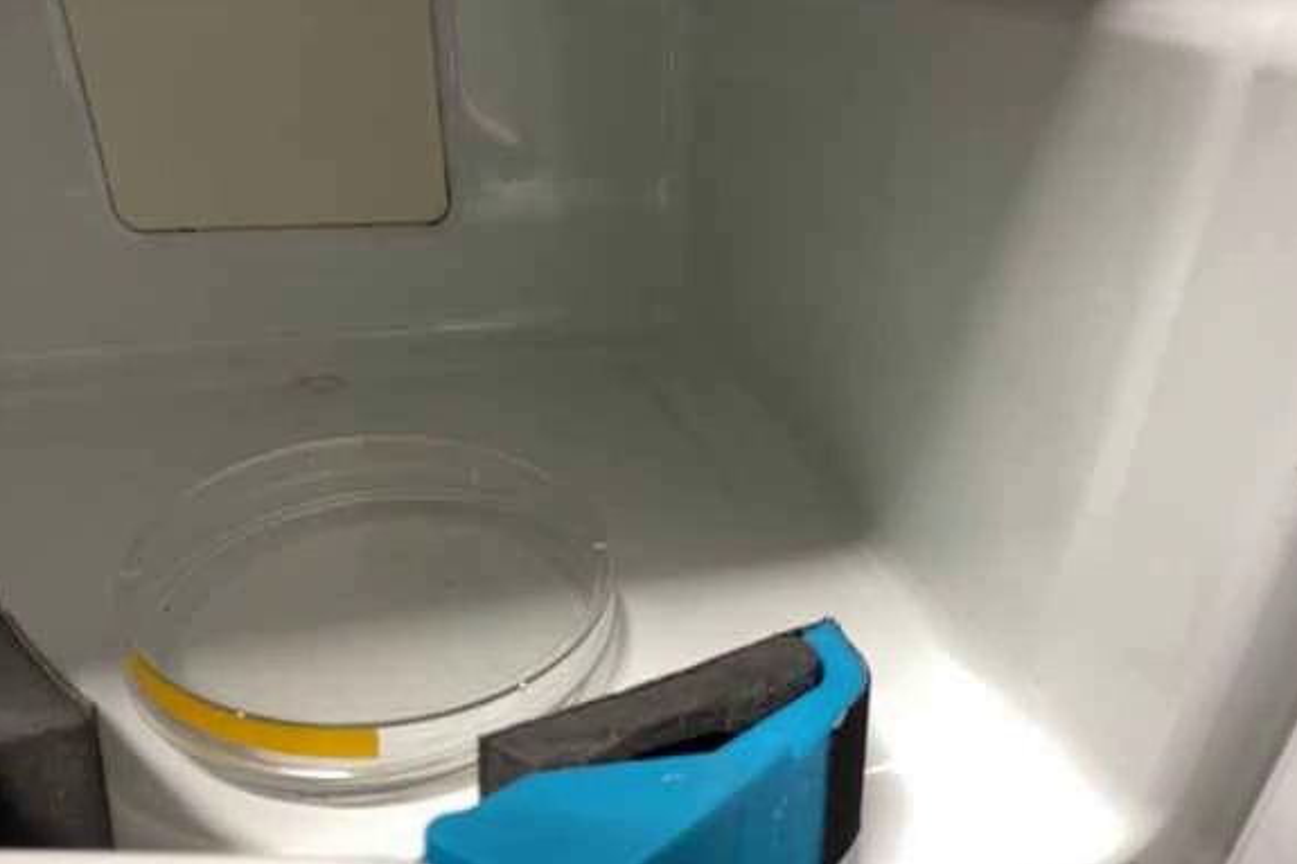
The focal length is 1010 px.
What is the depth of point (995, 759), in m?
0.19
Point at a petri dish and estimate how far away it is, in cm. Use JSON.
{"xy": [346, 607], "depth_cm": 22.3}
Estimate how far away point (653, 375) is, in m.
0.32
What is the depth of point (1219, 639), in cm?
15.4
